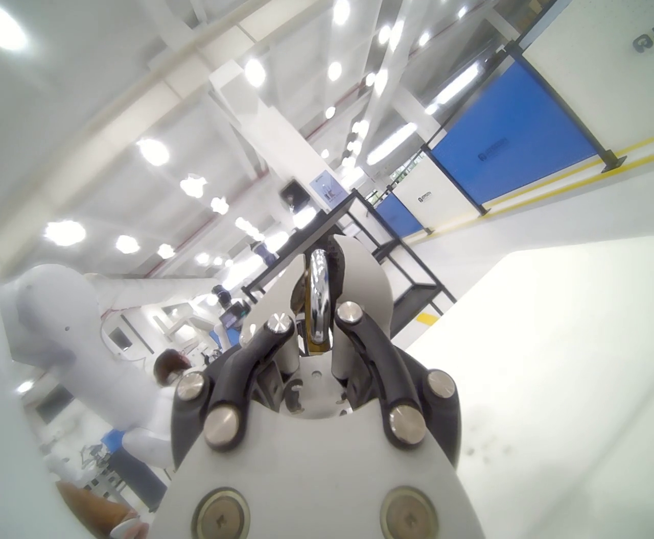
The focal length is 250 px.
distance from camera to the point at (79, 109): 170.1 centimetres
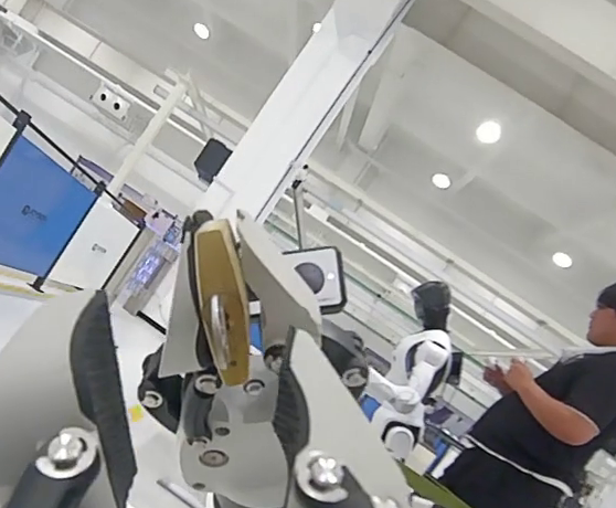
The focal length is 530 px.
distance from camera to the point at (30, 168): 355.3 centimetres
